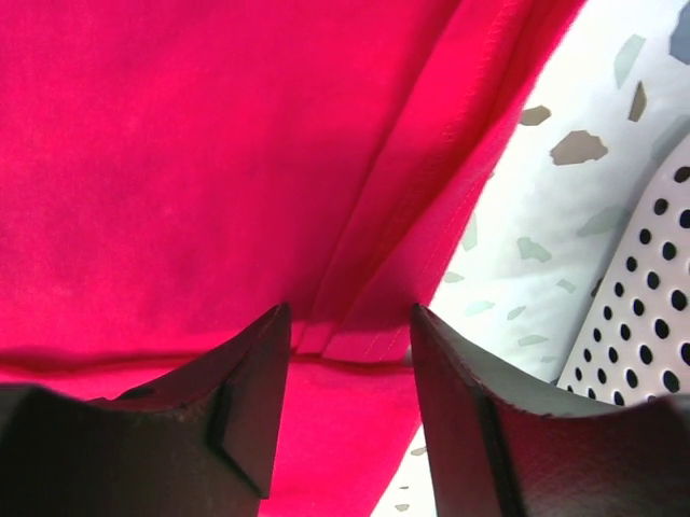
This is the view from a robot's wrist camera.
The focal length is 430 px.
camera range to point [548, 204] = 15.0 centimetres.
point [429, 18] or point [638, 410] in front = Point [638, 410].
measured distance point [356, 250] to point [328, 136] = 3.8 centimetres.
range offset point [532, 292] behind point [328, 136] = 5.5 centimetres.
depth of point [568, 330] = 19.0 centimetres.
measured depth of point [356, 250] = 13.9 centimetres.
